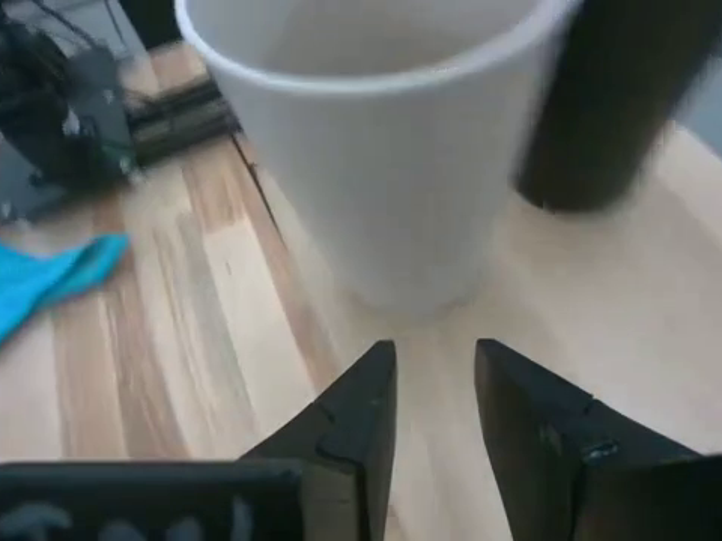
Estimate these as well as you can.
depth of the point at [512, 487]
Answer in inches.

It's 3 inches away.

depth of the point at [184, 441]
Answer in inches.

It's 13 inches away.

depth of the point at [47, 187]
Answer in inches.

It's 18 inches away.

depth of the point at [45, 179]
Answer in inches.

It's 18 inches away.

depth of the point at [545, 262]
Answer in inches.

It's 8 inches away.

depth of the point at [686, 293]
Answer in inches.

It's 7 inches away.

